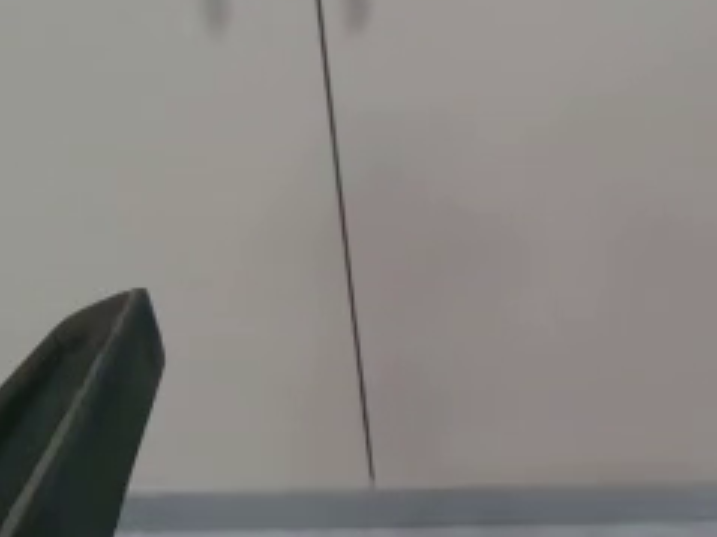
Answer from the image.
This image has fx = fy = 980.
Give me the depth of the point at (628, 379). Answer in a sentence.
It's 759 mm away.
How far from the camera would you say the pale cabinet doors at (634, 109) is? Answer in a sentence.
The pale cabinet doors at (634, 109) sit about 626 mm away.
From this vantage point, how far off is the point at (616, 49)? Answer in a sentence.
It's about 603 mm away.
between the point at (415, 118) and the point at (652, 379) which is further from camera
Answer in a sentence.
I think the point at (652, 379).
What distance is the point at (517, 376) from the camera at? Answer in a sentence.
It's about 766 mm away.
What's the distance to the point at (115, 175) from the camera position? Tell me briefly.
Maybe 676 mm.
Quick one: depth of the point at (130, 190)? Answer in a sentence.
The depth is 682 mm.
